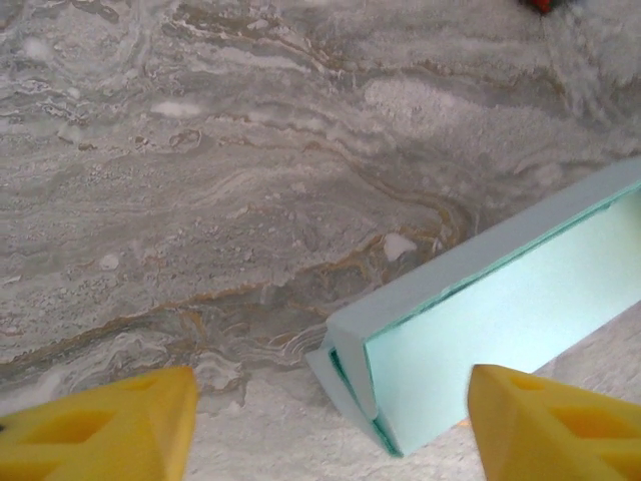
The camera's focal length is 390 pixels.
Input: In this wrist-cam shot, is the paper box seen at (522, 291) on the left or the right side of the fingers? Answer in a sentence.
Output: To reach the paper box seen at (522, 291), the hand has to go right.
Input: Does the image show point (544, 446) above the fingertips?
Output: No.
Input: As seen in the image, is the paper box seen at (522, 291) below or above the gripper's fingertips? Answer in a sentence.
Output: The paper box seen at (522, 291) appears above the gripper's fingertips in the image.
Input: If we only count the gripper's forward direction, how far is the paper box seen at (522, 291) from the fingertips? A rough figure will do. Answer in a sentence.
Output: Only counting the approach direction, the paper box seen at (522, 291) is forward of the fingertip plane by 0.04 m.
